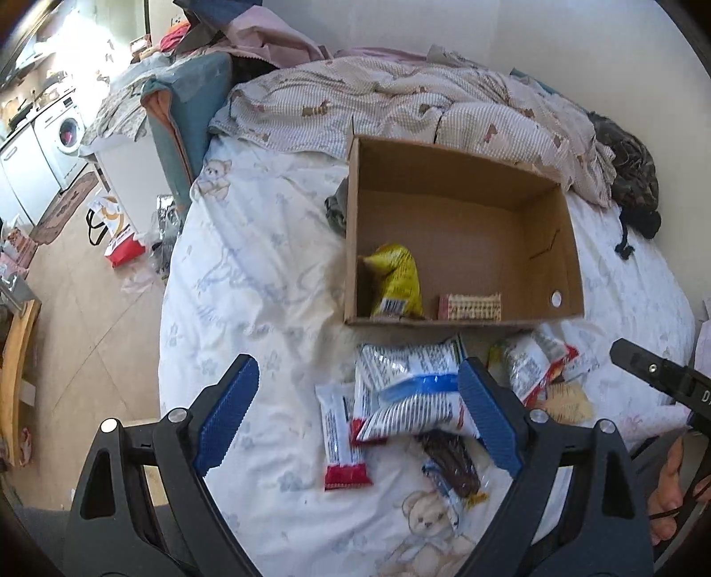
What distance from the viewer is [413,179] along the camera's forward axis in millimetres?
320

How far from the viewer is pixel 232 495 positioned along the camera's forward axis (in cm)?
17.8

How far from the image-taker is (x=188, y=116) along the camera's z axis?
0.360 m

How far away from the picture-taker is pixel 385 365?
230mm

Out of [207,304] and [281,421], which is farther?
[207,304]

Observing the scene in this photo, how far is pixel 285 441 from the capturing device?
0.722 ft

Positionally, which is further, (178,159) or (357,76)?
(357,76)

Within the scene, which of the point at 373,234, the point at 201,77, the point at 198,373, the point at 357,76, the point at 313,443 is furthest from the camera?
the point at 357,76

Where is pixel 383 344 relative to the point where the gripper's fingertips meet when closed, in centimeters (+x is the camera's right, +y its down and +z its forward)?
(2.9, 3.1, 16.2)

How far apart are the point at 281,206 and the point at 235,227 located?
0.262 feet

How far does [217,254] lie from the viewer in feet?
1.104

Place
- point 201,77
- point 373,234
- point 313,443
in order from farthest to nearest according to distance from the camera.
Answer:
point 201,77 > point 373,234 > point 313,443

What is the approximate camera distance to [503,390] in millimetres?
81

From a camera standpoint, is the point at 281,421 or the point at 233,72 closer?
the point at 281,421

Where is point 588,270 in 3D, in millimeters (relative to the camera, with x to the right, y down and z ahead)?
(438, -26, 381)

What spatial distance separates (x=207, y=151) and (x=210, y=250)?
1.036ft

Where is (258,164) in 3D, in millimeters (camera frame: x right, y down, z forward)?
(-189, -230, 468)

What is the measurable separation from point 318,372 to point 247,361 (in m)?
0.171

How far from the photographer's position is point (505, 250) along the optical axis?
13.94 inches

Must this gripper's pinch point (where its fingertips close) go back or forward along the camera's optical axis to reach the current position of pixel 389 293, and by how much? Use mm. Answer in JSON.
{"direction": "forward", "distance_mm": 124}

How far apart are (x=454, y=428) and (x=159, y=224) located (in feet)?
2.946

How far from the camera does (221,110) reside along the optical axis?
53.8cm

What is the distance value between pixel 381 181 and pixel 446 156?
0.091m

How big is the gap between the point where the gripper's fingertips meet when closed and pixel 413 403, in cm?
10.1

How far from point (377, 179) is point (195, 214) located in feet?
0.996

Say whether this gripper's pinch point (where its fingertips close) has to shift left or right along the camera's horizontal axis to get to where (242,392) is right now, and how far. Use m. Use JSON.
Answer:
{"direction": "left", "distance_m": 0.043}

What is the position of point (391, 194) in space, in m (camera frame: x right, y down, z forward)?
(0.046, -0.119, 0.349)
